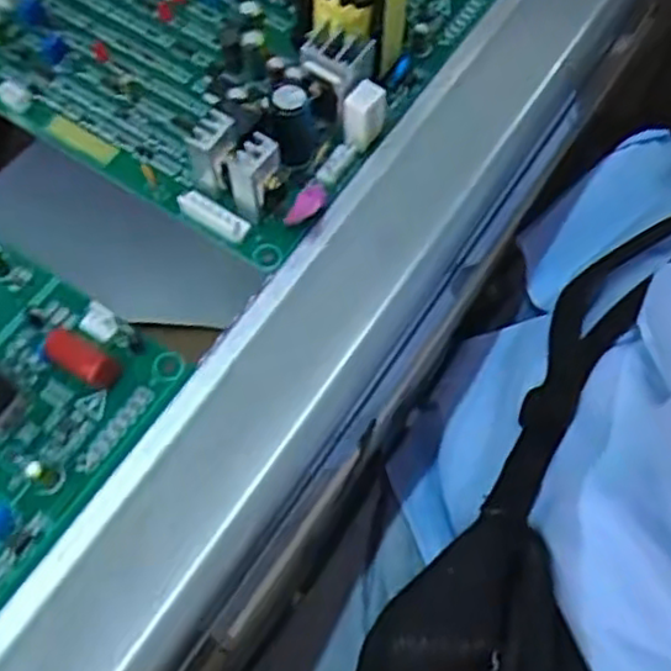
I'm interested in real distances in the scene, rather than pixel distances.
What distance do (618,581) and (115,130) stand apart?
0.270 metres

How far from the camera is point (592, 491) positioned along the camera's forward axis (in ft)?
1.117

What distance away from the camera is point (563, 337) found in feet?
1.274

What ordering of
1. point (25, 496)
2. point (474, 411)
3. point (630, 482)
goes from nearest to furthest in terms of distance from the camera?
point (25, 496) → point (630, 482) → point (474, 411)

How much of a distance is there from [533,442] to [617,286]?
0.288 ft

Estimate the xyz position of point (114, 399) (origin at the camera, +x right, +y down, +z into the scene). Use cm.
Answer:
(-7.3, 2.1, 27.6)

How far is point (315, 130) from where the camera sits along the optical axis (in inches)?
12.74

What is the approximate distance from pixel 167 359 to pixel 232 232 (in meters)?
0.052

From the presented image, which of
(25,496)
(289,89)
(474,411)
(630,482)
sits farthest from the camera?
(474,411)

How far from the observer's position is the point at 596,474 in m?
0.340

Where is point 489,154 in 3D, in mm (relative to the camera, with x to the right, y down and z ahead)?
(58, -69, 311)

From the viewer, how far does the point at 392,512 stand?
42.5 centimetres

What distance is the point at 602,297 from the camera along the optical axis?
39.1 centimetres

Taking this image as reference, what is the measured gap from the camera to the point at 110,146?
0.324 metres

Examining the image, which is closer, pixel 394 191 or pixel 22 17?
pixel 394 191

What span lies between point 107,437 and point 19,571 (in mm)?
47

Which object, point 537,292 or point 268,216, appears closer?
point 268,216

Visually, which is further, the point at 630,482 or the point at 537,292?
the point at 537,292

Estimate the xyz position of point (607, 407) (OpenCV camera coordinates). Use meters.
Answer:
(0.114, 0.030, 0.347)

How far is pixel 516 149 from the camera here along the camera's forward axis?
31.2cm

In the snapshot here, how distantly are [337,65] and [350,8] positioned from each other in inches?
0.96

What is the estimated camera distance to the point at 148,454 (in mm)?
259

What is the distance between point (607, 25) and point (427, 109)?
0.094m
